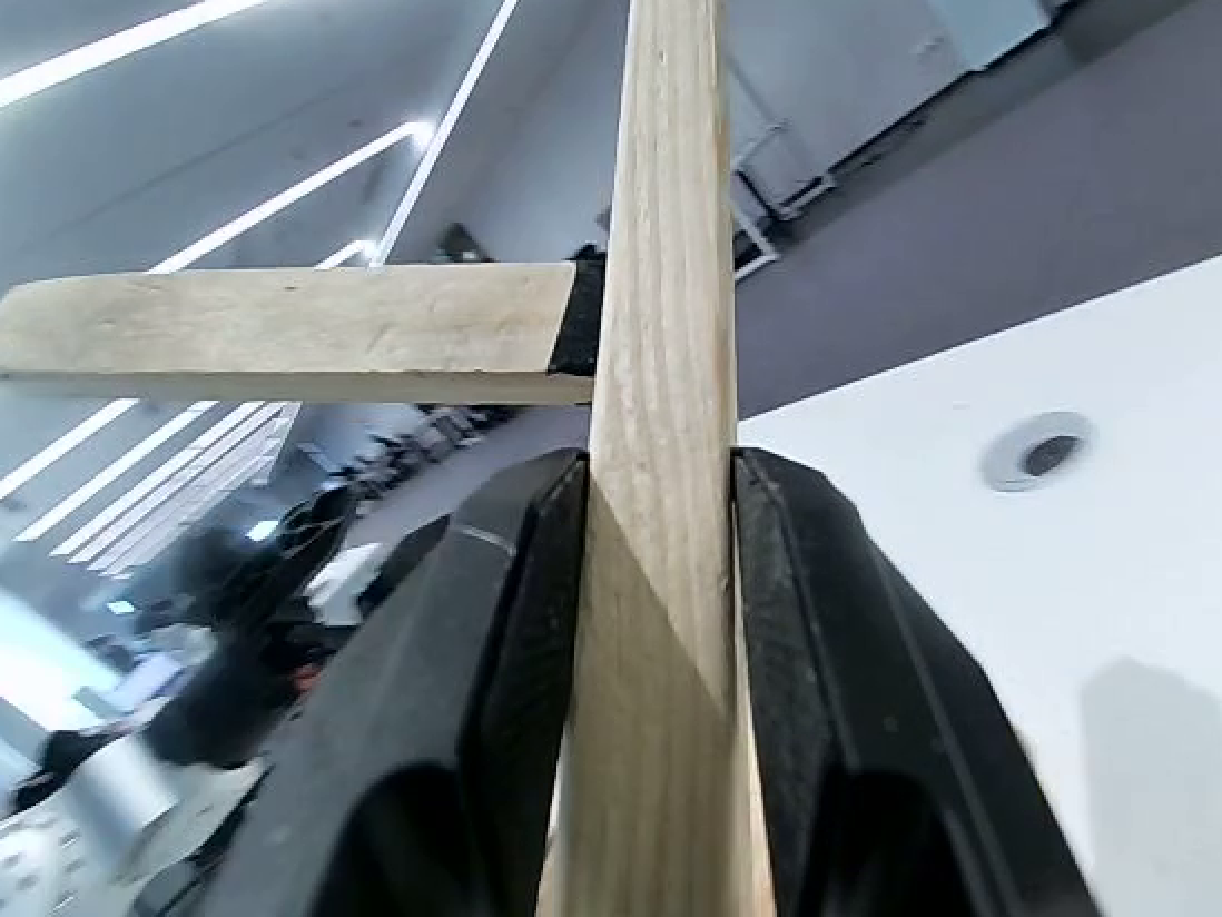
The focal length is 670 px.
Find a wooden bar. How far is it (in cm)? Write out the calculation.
Position in the image: (408, 332)
Endpoints: (280, 270), (280, 399)
Apparent size = 399 - 270 = 129 px
True size: about 2.7 cm
Distance from the camera = focal length * true size / apparent size = 670 * 2.7 / 129 = 14.0 cm
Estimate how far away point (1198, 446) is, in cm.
27.8
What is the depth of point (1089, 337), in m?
0.38
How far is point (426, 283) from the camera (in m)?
0.14
